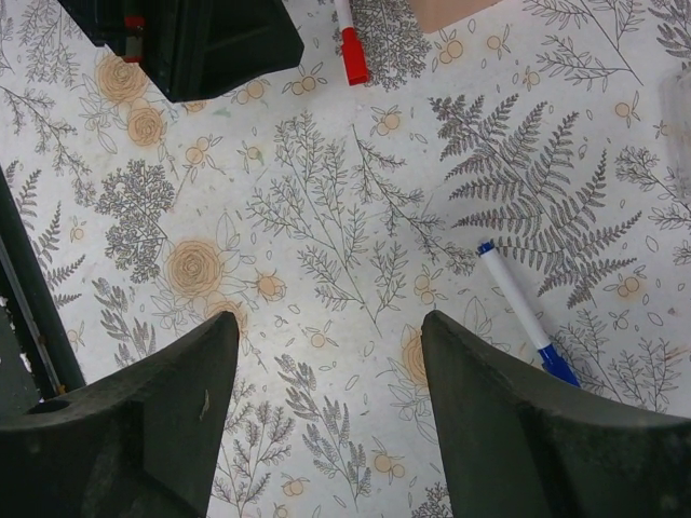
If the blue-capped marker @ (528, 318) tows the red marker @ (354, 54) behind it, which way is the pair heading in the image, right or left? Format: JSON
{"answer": "right"}
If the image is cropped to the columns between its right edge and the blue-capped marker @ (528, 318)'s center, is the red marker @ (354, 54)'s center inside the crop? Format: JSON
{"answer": "no"}
